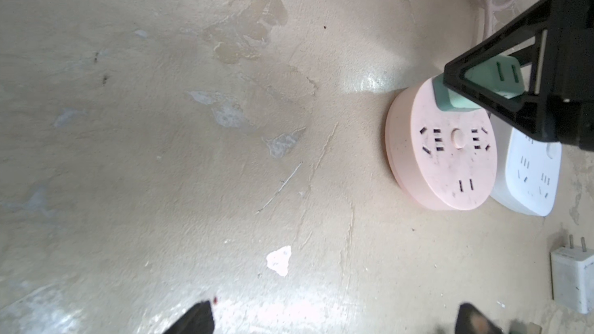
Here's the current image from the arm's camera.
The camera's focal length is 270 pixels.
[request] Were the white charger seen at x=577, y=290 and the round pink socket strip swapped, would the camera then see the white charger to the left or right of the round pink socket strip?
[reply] left
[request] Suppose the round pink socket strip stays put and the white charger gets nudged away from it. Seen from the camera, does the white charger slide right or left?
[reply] right
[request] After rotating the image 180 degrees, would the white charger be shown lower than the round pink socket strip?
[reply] no
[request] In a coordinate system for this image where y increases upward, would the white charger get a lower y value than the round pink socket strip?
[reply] yes
